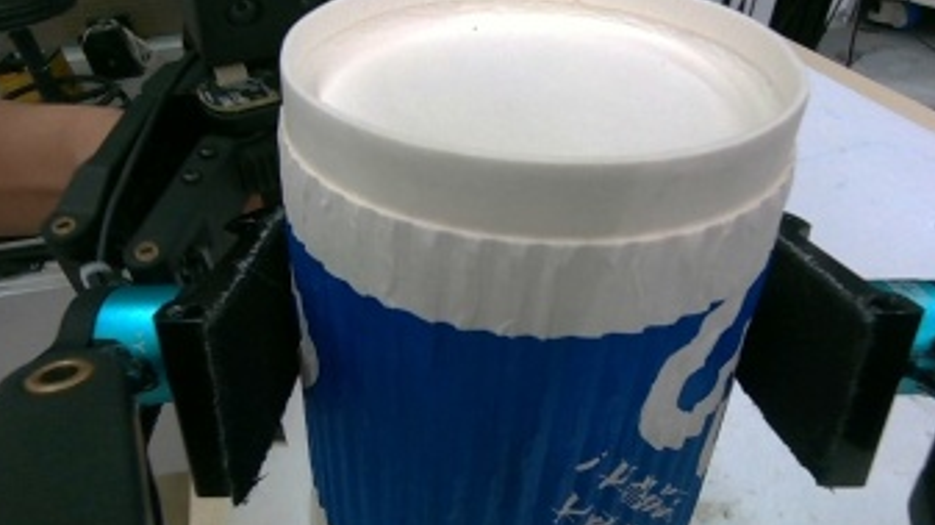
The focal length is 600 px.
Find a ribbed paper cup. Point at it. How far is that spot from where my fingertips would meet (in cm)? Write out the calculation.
Where the fingertips would meet: at (507, 320), depth ≈ 11.2 cm
Ribbed paper cup: at (525, 345), depth ≈ 6.5 cm
Ahead = object depth - fingertip depth = 6.5 - 11.2 = -4.7 cm
Right of the fingertips ≈ -0.2 cm
Down from the fingertips ≈ -0.1 cm
Total distance = √(ahead² + right² + down²) = √((-4.7)² + (-0.2)² + (-0.1)²) = 4.7 cm
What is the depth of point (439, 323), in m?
0.065
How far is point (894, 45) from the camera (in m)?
2.254
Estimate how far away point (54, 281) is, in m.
1.401
